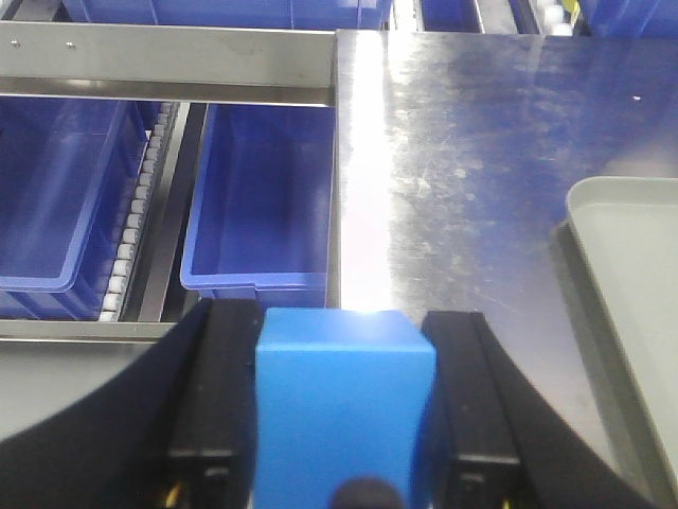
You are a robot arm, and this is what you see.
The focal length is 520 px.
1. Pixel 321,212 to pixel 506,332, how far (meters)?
approximately 0.799 m
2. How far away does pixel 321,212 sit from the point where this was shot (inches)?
approximately 42.3 in
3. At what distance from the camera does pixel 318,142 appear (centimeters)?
approximately 124.0 cm
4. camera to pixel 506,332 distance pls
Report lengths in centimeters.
approximately 29.1 cm
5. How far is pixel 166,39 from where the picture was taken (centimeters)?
approximately 52.7 cm
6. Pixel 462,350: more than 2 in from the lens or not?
yes
